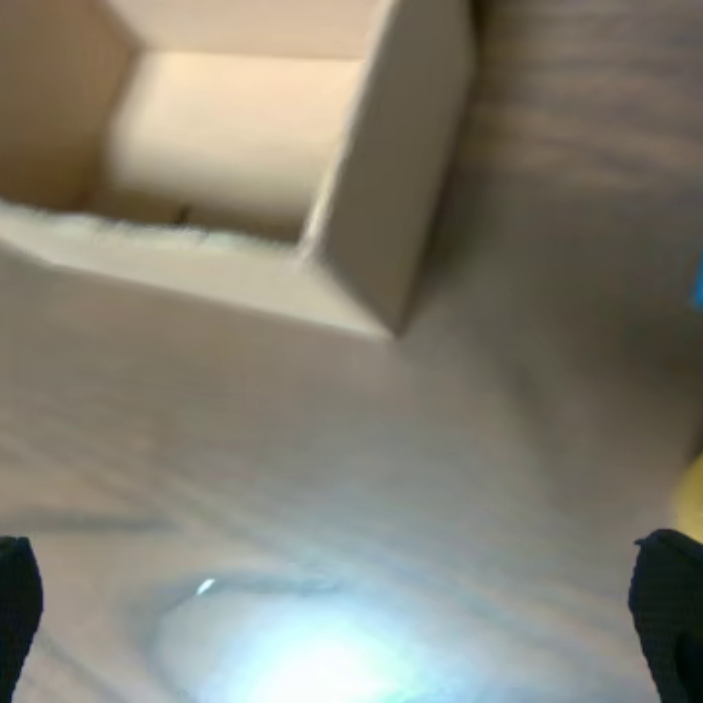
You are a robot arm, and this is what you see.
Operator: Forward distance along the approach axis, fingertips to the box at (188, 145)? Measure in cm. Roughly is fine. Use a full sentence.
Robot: Only counting the approach direction, the box at (188, 145) is forward of the fingertip plane by 26 centimetres.
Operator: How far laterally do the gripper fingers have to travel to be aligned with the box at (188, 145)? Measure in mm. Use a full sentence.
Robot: The TCP must translate sideways to align with the box at (188, 145), by 73 millimetres left.
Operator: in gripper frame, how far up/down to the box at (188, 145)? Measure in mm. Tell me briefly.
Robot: Shift 32 millimetres up.
